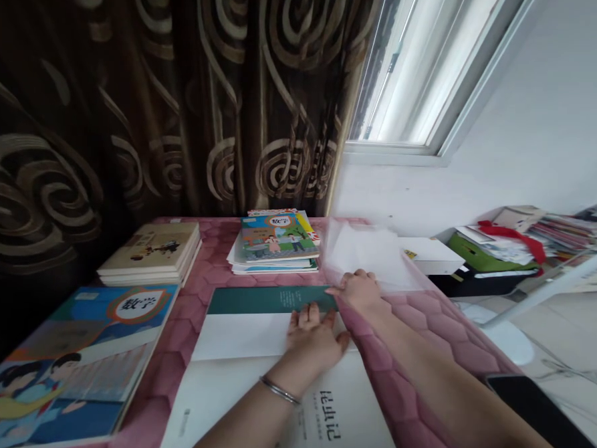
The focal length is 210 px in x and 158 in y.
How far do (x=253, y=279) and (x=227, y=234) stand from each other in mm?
253

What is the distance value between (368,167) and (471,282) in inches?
41.77

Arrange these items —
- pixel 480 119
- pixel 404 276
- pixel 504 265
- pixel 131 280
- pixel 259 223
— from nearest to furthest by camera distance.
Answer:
1. pixel 131 280
2. pixel 404 276
3. pixel 259 223
4. pixel 480 119
5. pixel 504 265

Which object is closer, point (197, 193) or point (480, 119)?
point (197, 193)

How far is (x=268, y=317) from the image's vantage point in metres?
0.406

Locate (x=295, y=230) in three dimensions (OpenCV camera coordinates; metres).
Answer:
(-0.011, 0.025, 0.640)

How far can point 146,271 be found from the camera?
0.411 meters

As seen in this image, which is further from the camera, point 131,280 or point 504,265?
point 504,265

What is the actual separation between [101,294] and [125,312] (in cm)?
8.1

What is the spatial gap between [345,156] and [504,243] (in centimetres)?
106.8

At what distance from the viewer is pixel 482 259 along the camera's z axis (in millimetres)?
1173

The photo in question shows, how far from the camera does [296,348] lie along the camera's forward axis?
1.005 ft

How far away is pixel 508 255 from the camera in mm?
1135

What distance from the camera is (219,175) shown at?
0.650 metres

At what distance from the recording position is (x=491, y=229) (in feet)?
4.015

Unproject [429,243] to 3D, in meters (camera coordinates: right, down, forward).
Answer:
(0.670, 0.137, 1.116)

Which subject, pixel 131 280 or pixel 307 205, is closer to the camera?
pixel 131 280

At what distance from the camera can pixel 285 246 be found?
55.9 cm

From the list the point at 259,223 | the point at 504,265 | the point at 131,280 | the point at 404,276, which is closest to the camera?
the point at 131,280

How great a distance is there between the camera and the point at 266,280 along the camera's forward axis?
496 millimetres

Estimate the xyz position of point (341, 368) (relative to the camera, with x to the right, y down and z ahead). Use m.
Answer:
(0.065, 0.288, 0.316)

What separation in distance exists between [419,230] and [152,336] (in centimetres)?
132.2

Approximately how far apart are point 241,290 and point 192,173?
0.536 m
